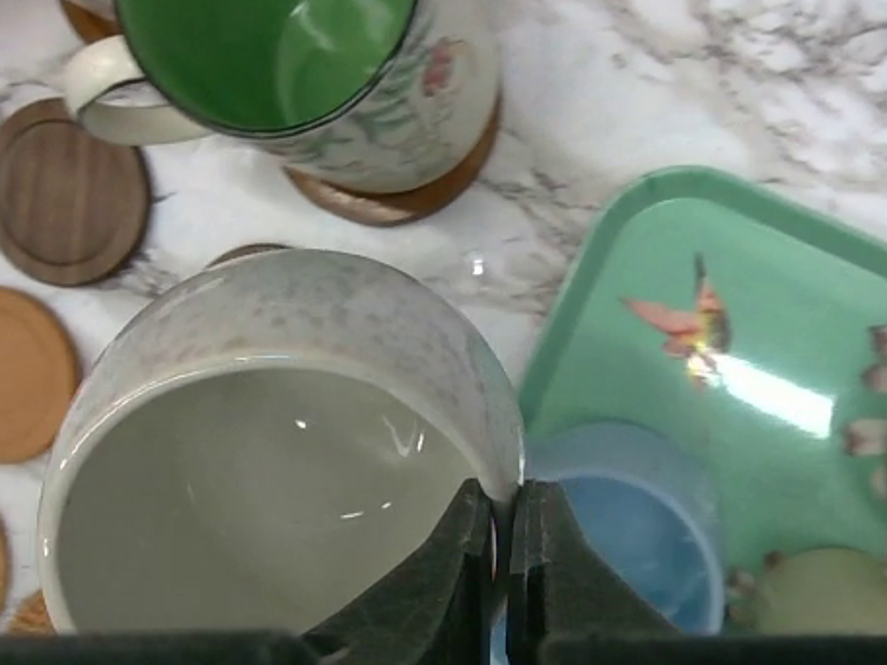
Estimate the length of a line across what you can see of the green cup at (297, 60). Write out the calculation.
Physical size ≈ 14.9 cm
Edge pixels: (70, 60), (495, 60)
Apparent size = 495 − 70 = 425 px
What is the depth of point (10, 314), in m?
0.378
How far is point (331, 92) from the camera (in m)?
0.329
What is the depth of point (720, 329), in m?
0.336
